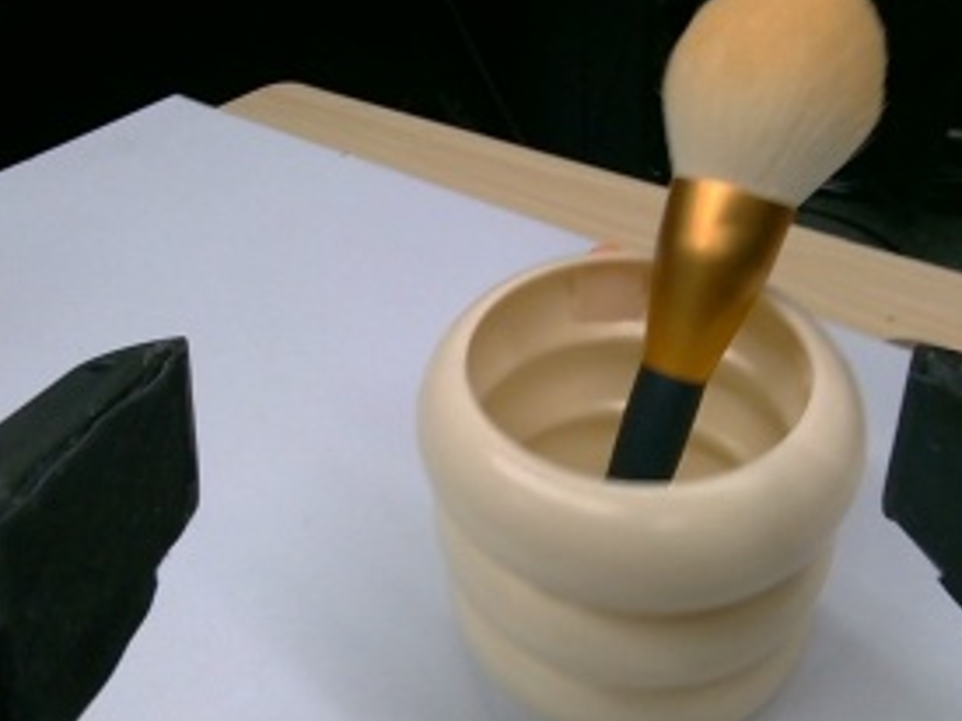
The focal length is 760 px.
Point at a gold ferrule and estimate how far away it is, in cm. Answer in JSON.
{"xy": [725, 229], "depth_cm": 17.4}
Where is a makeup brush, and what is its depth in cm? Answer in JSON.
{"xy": [778, 68], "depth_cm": 16.5}
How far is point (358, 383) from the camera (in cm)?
32.0
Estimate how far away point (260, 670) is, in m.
0.23
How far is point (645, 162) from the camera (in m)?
1.44
